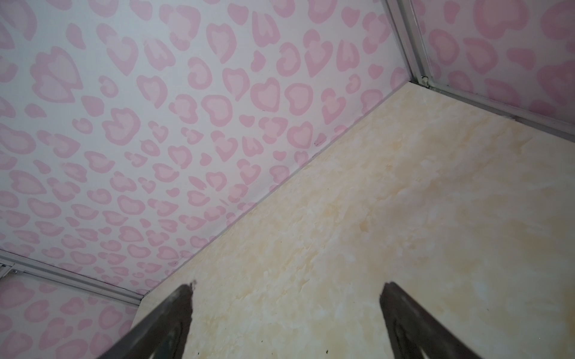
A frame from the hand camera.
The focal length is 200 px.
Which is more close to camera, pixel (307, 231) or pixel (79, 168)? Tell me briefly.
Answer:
In the comparison between pixel (307, 231) and pixel (79, 168), the closer to the camera is pixel (307, 231).
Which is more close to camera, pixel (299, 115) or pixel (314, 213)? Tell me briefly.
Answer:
In the comparison between pixel (299, 115) and pixel (314, 213), the closer to the camera is pixel (314, 213).
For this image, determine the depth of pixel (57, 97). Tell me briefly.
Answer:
From the lens, pixel (57, 97) is about 43 centimeters away.
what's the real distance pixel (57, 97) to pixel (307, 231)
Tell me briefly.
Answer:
The Euclidean distance from pixel (57, 97) to pixel (307, 231) measures 60 centimeters.
